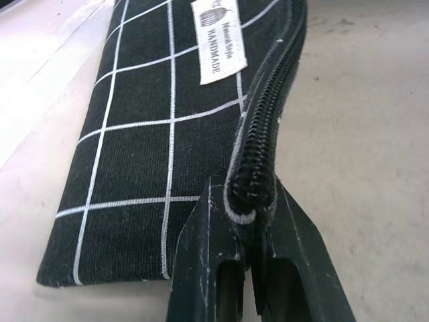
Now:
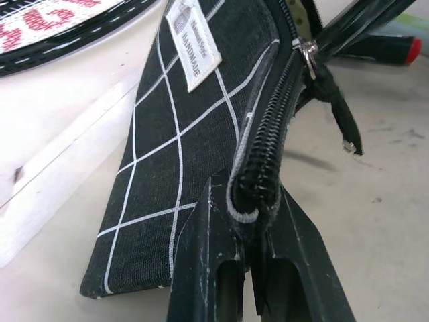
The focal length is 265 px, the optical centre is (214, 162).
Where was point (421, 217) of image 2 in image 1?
[352, 83]
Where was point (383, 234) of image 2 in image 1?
[321, 102]
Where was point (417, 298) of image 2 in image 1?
[350, 143]
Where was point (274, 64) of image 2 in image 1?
on the gripper
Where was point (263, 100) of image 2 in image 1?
on the gripper
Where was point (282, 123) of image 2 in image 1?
on the gripper
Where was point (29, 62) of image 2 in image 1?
out of view
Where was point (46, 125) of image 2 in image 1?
out of view
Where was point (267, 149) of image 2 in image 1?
on the gripper
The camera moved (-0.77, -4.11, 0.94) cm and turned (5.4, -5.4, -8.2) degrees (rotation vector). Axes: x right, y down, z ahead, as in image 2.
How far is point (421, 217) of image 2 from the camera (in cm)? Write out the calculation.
In image 1: (352, 83)
Lens distortion: small
With the camera's turn undone = (352, 83) rotated by (-5.4, 5.4, 8.2) degrees = (391, 129)
Shift in y = 129 - 217 = -88 px
Pixels from centre = 129 - 162 = -33 px
Depth = (focal length * move down - pixels from centre * move ahead) / shift = (265 * (-4.11) - (-33) * 0.94) / (-88) = (-1089.15 - (-31.02)) / (-88) = -1058.13 / (-88) = 12.0 cm
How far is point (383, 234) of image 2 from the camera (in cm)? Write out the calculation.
In image 1: (321, 102)
Lens distortion: small
With the camera's turn undone = (321, 102) rotated by (-5.4, 5.4, 8.2) degrees = (355, 144)
Shift in y = 144 - 234 = -90 px
Pixels from centre = 144 - 162 = -18 px
Depth = (focal length * move down - pixels from centre * move ahead) / shift = (265 * (-4.11) - (-18) * 0.94) / (-90) = (-1089.15 - (-16.92)) / (-90) = -1072.23 / (-90) = 11.9 cm
